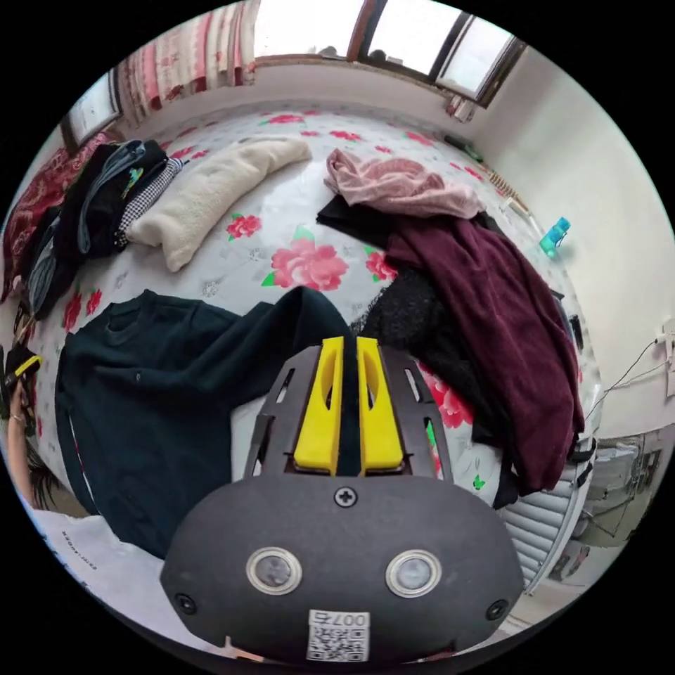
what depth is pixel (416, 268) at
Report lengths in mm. 422 mm
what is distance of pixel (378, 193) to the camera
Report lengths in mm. 393 mm
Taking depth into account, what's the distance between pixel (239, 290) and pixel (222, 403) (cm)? 22.2 cm
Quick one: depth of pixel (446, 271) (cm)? 39.2 cm
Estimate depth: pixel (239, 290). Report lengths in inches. 14.4 in
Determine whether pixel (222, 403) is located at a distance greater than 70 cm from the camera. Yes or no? No
